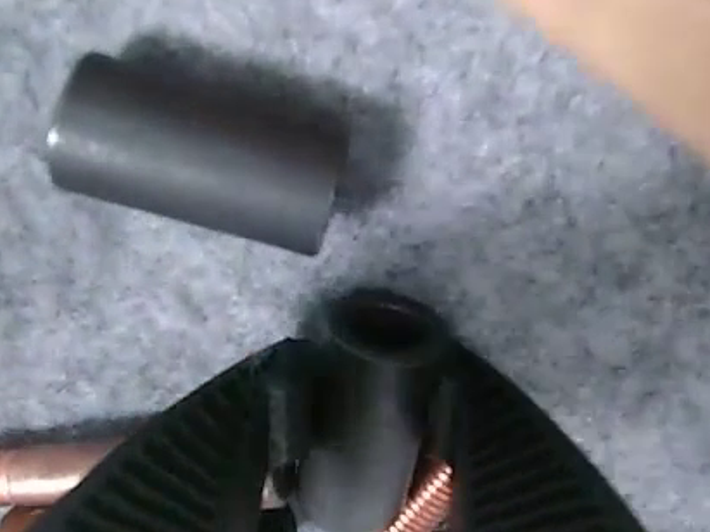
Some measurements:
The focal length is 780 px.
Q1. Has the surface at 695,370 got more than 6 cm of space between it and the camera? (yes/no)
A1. Yes

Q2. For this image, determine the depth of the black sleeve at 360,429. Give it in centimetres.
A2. 10.7 cm

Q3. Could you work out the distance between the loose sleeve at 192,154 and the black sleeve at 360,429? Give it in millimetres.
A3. 43 mm

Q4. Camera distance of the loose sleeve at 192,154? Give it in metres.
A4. 0.093 m

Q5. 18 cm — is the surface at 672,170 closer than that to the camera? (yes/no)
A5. Yes

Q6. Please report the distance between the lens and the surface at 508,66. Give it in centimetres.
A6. 10.2 cm

